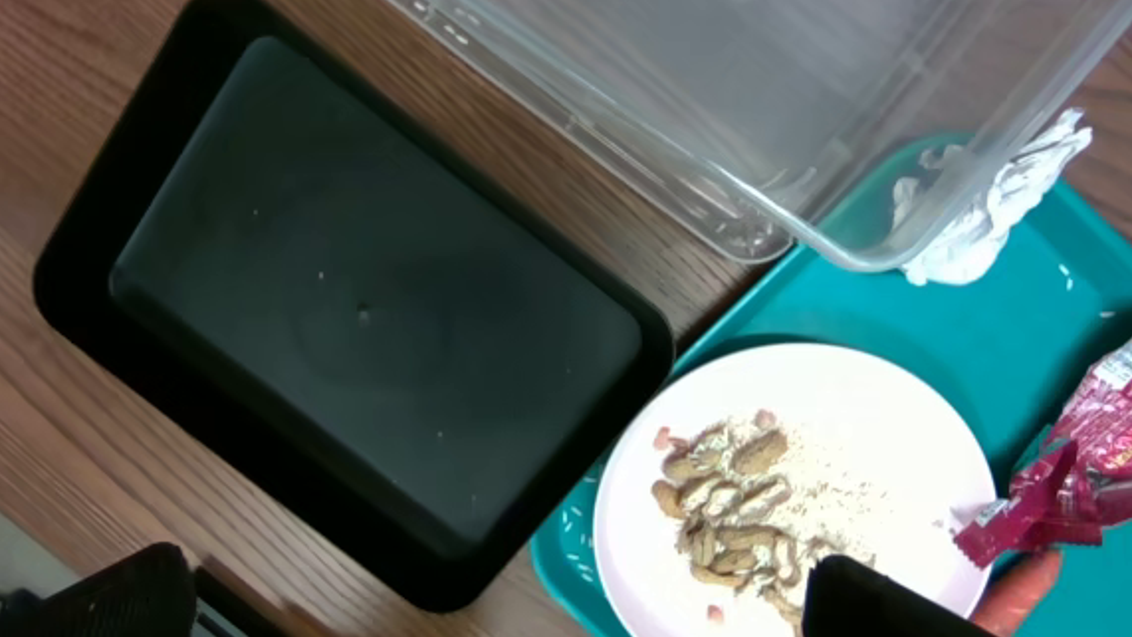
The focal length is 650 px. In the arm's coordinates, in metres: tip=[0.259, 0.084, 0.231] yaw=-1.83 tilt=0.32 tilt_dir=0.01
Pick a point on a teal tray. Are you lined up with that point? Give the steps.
Teal tray: at (1103, 292)
Where the gripper would land: (541, 351)
Gap right in the image: about 0.258 m
Gap up in the image: about 0.033 m
Image right, in the arm's axes = (cos(yaw), sin(yaw)) = (cos(-1.83), sin(-1.83)) = (-0.256, -0.967)
Image up, in the arm's axes = (-sin(yaw), cos(yaw)) = (0.967, -0.256)
Move = gap right * image right + gap up * image up = 0.258 * (-0.256, -0.967) + 0.033 * (0.967, -0.256) = (-0.034, -0.258) m
Goal = tip + move = (0.259, 0.084) + (-0.034, -0.258) = (0.225, -0.174) m
Length of the move = sqrt((-0.034)^2 + (-0.258)^2) = 0.260 m
Lined up (within 0.02 m)? 0.260 >= 0.02, so no
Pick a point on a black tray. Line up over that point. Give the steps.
Black tray: at (341, 334)
Where the gripper would land: (541, 351)
Gap right in the image: about -0.103 m
Gap up in the image: about 0.007 m
Image right, in the arm's axes = (cos(yaw), sin(yaw)) = (cos(-1.83), sin(-1.83)) = (-0.256, -0.967)
Image up, in the arm's axes = (-sin(yaw), cos(yaw)) = (0.967, -0.256)
Move = gap right * image right + gap up * image up = -0.103 * (-0.256, -0.967) + 0.007 * (0.967, -0.256) = (0.033, 0.098) m
Goal = tip + move = (0.259, 0.084) + (0.033, 0.098) = (0.292, 0.182) m
Length of the move = sqrt(0.033^2 + 0.098^2) = 0.103 m
Lined up before the move (within 0.02 m)? 0.103 >= 0.02, so no
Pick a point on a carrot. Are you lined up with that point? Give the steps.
Carrot: at (1014, 588)
Where the gripper would land: (541, 351)
Gap right in the image: about 0.231 m
Gap up in the image: about -0.109 m
Image right, in the arm's axes = (cos(yaw), sin(yaw)) = (cos(-1.83), sin(-1.83)) = (-0.256, -0.967)
Image up, in the arm's axes = (-sin(yaw), cos(yaw)) = (0.967, -0.256)
Move = gap right * image right + gap up * image up = 0.231 * (-0.256, -0.967) + (-0.109) * (0.967, -0.256) = (-0.165, -0.195) m
Goal = tip + move = (0.259, 0.084) + (-0.165, -0.195) = (0.094, -0.111) m
Length of the move = sqrt((-0.165)^2 + (-0.195)^2) = 0.255 m
Lined up (within 0.02 m)? 0.255 >= 0.02, so no
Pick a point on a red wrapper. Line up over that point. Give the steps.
Red wrapper: at (1075, 471)
Where the gripper would land: (541, 351)
Gap right in the image: about 0.249 m
Gap up in the image: about -0.048 m
Image right, in the arm's axes = (cos(yaw), sin(yaw)) = (cos(-1.83), sin(-1.83)) = (-0.256, -0.967)
Image up, in the arm's axes = (-sin(yaw), cos(yaw)) = (0.967, -0.256)
Move = gap right * image right + gap up * image up = 0.249 * (-0.256, -0.967) + (-0.048) * (0.967, -0.256) = (-0.110, -0.228) m
Goal = tip + move = (0.259, 0.084) + (-0.110, -0.228) = (0.149, -0.144) m
Length of the move = sqrt((-0.110)^2 + (-0.228)^2) = 0.253 m
Lined up before the move (within 0.02 m)? 0.253 >= 0.02, so no
